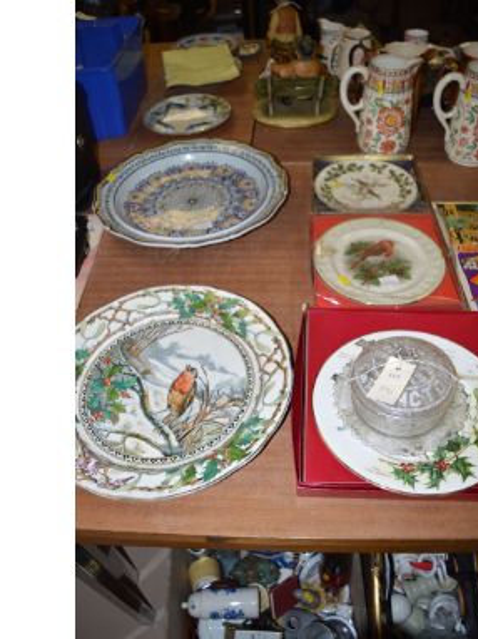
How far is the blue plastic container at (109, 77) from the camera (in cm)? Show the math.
Endpoints: (106, 18), (114, 138)
True size ≈ 25.5 cm
Apparent size = √((114 - 106)² + (138 - 18)²) = 120 px
Focal length ≈ 520 px
Depth = focal length × true size / apparent size = 520 × 25.5 / 120 = 110.5 cm
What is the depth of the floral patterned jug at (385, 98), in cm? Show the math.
Endpoints: (381, 53), (382, 155)
True size ≈ 17.7 cm
Apparent size = √((382 - 381)² + (155 - 53)²) = 102 px
Depth = focal length × true size / apparent size = 520 × 17.7 / 102 = 90.2 cm
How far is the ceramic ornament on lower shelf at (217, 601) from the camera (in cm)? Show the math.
Endpoints: (182, 605), (261, 605)
True size ≈ 14.8 cm
Apparent size = 261 - 182 = 79 px
Depth = focal length × true size / apparent size = 520 × 14.8 / 79 = 97.4 cm
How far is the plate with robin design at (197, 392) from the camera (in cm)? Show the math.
Endpoints: (76, 392), (292, 392)
True size ≈ 24.5 cm
Apparent size = 292 - 76 = 216 px
Depth = focal length × true size / apparent size = 520 × 24.5 / 216 = 59.0 cm
